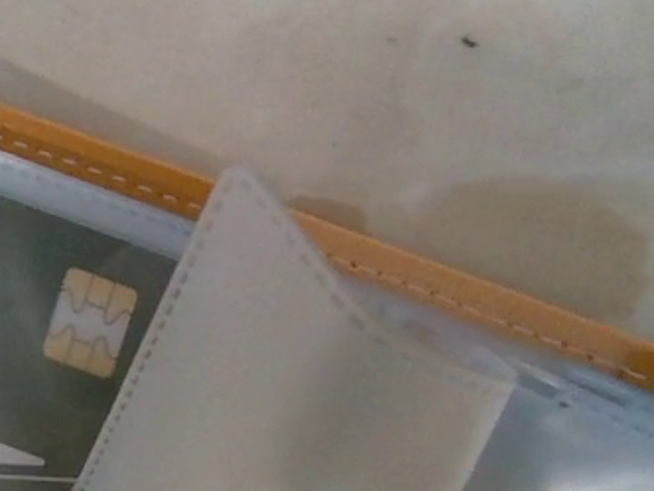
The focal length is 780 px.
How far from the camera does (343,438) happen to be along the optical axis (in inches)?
2.58

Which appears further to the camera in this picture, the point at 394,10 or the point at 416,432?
the point at 394,10

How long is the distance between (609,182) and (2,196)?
0.067 m

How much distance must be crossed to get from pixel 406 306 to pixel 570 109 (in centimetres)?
2.8

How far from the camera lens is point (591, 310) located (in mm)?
90

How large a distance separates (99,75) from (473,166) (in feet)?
0.146

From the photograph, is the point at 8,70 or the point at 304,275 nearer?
the point at 304,275

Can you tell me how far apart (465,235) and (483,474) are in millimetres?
26

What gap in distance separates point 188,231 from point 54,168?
0.67 inches

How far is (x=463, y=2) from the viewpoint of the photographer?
89 mm

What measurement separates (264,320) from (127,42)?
4.1 cm

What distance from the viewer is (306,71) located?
90 millimetres

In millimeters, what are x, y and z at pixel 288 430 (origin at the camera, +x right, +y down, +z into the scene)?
(-3, 16, 67)

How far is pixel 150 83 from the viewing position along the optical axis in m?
0.091

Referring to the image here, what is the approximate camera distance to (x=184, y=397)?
7.6 cm

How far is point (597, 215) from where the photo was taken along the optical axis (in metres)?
0.090

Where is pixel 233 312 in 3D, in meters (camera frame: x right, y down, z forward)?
(-0.009, 0.006, 0.072)

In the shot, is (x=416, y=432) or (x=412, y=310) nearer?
(x=416, y=432)

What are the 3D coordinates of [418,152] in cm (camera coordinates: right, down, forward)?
(1.0, -1.0, 9.0)

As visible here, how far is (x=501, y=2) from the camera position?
0.292 ft

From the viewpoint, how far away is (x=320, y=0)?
0.090 meters
